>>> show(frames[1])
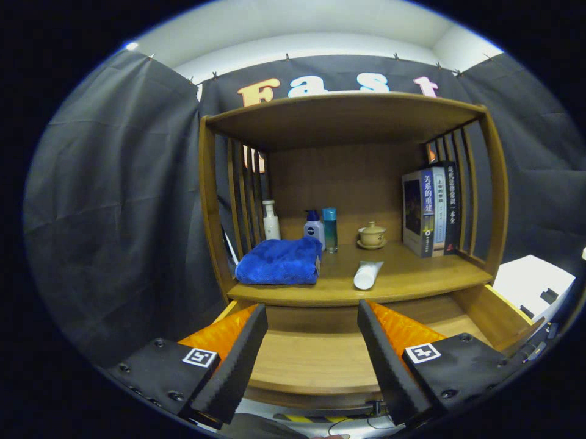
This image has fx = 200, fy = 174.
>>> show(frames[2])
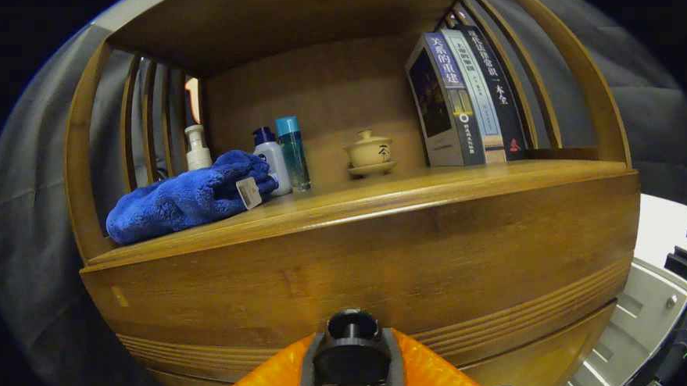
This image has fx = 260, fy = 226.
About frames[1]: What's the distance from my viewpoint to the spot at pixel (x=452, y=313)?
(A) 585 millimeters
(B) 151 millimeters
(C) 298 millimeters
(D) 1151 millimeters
C
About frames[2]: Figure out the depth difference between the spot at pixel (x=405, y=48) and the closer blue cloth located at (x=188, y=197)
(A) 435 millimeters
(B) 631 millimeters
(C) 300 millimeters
C
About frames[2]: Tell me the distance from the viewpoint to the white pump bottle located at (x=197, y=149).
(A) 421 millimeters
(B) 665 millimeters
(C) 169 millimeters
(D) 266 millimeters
A
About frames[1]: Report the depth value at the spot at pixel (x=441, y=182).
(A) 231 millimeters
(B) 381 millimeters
B
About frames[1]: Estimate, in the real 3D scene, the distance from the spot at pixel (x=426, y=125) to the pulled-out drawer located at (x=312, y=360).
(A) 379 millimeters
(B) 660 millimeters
B
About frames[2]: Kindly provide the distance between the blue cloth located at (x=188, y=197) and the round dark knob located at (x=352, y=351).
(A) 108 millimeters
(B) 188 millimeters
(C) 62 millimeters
B
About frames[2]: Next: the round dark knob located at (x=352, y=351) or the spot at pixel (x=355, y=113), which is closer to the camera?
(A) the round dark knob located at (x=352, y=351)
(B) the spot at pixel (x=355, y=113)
A
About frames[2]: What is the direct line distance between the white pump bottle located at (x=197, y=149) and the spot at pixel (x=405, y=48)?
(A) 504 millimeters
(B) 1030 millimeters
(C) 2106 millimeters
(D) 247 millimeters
A
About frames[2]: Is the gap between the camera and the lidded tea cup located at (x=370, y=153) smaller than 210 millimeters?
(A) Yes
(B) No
B
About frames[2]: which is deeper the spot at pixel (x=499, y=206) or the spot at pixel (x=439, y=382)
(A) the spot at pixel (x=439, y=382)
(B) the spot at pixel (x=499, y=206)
B
